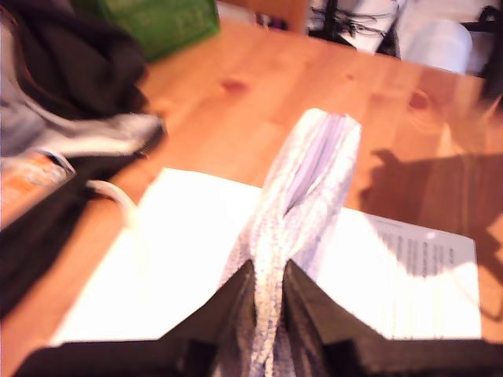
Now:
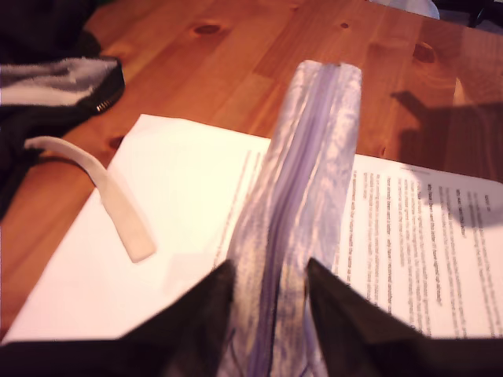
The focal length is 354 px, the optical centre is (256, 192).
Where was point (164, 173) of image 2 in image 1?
[193, 206]
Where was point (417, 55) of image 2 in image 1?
[412, 102]
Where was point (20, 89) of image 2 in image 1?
[86, 140]
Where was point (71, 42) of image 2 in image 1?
[125, 102]
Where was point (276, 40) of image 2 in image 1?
[289, 92]
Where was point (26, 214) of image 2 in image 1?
[90, 237]
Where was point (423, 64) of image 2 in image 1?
[416, 110]
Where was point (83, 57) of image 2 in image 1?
[133, 113]
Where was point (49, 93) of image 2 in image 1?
[108, 142]
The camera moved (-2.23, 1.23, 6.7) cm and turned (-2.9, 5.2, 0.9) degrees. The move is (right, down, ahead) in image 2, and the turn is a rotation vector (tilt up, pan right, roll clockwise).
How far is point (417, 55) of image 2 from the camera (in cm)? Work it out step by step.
In image 1: (412, 102)
Lens distortion: small
Corrected for the turn = (412, 102) rotated by (2.9, -5.2, -0.9) degrees = (375, 84)
Parallax in x = 375 - 417 = -42 px
Pixels from centre = 375 - 256 = 119 px
Depth = (focal length · move right - pixels from centre · move ahead) / parallax = (354 · (-2.23) - 119 · 6.7) / (-42) = (-789.42 - 797.3) / (-42) = -1586.72 / (-42) = 37.8 cm
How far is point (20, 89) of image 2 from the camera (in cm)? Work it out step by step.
In image 1: (86, 140)
Lens distortion: small
Corrected for the turn = (86, 140) rotated by (2.9, -5.2, -0.9) degrees = (42, 122)
Parallax in y = 122 - 89 = 33 px
Pixels from centre = 122 - 192 = -70 px
Depth = (focal length · move down - pixels from centre · move ahead) / parallax = (354 · 1.23 - (-70) · 6.7) / 33 = (435.42 - (-469)) / 33 = 904.42 / 33 = 27.4 cm
